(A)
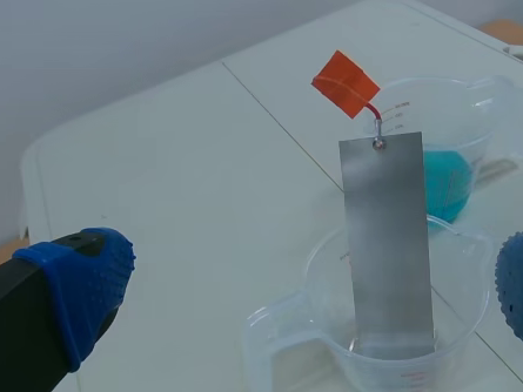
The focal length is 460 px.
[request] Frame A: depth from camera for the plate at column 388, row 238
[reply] 25.7 centimetres.
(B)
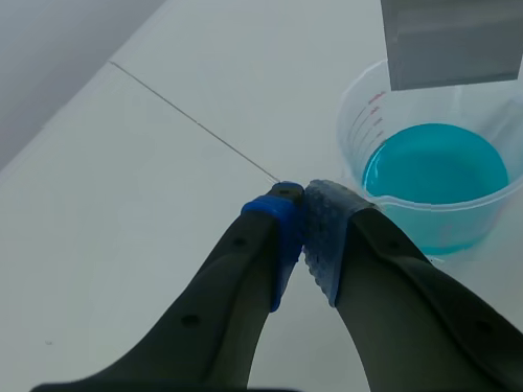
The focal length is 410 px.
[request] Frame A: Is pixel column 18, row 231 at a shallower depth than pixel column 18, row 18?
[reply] No.
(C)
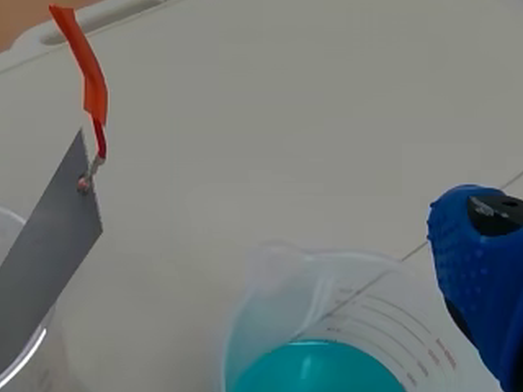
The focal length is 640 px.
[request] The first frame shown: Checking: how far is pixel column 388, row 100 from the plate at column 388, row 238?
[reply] 16.3 centimetres.
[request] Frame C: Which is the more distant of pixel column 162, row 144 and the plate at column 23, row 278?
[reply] Pixel column 162, row 144.
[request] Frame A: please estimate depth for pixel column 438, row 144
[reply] 39.5 centimetres.
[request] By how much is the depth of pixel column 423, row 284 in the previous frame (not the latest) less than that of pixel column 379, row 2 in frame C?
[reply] 40.9 centimetres.
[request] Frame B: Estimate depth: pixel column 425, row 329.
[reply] 7.1 centimetres.
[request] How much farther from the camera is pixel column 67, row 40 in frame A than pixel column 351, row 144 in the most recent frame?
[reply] 27.2 centimetres.
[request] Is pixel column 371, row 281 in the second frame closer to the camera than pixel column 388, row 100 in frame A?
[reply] Yes.
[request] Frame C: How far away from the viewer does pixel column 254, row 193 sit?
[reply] 36.7 centimetres.
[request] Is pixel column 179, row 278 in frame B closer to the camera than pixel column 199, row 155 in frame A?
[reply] Yes.
